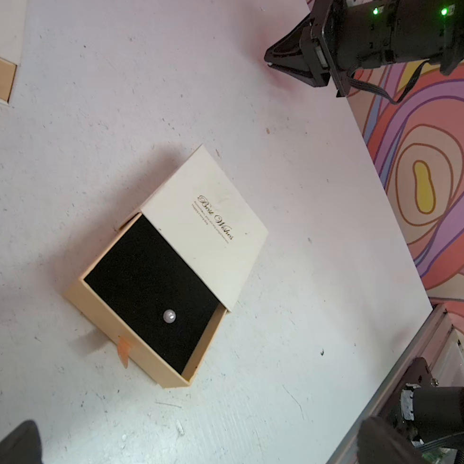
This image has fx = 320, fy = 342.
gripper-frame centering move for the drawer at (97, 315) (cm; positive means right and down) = [-5.7, 2.2]
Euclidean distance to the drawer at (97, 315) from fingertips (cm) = 10.8
